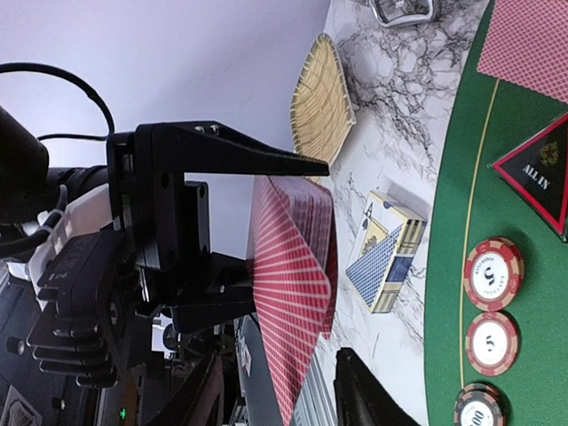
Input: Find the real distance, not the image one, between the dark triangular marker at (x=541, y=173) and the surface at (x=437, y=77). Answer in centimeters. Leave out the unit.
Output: 13.3
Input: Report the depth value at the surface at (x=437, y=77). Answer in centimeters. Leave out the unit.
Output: 21.2
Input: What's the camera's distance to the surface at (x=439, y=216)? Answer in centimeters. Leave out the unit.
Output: 20.3
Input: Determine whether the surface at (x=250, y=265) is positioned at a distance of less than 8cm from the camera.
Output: No.
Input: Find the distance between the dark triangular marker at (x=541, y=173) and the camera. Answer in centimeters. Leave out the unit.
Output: 11.5
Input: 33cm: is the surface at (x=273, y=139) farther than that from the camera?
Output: Yes.
